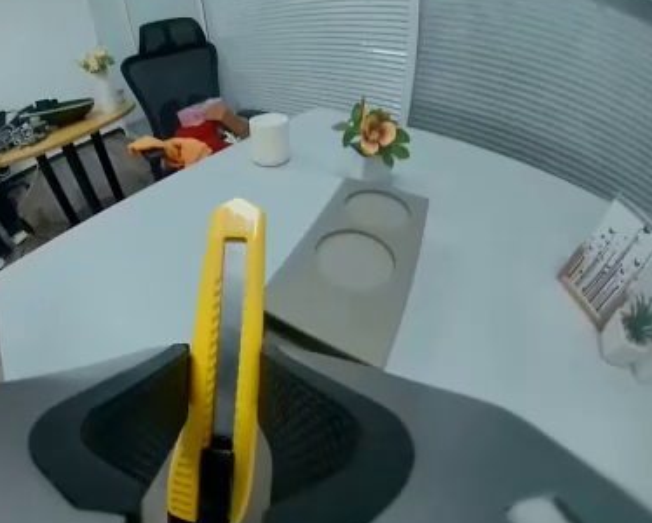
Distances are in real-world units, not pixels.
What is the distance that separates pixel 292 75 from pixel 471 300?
109.1 centimetres

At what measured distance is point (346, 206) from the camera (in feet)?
1.070

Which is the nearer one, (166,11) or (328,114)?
(328,114)

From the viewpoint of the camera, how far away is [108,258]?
305mm

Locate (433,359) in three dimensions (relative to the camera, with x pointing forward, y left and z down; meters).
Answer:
(0.276, -0.111, 0.099)

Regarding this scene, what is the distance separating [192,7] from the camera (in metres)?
0.899

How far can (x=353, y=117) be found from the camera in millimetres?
400

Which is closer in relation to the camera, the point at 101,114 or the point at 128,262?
the point at 128,262

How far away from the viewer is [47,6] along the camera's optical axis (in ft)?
2.811

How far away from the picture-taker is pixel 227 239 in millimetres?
105

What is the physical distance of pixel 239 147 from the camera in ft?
1.912

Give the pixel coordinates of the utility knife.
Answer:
[220,340]

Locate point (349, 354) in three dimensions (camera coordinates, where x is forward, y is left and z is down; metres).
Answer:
(0.200, -0.019, 0.068)

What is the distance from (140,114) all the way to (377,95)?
2566 mm

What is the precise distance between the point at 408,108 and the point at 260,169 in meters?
0.636

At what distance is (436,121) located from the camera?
838 mm

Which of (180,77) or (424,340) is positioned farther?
(180,77)

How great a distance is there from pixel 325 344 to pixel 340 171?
0.388m
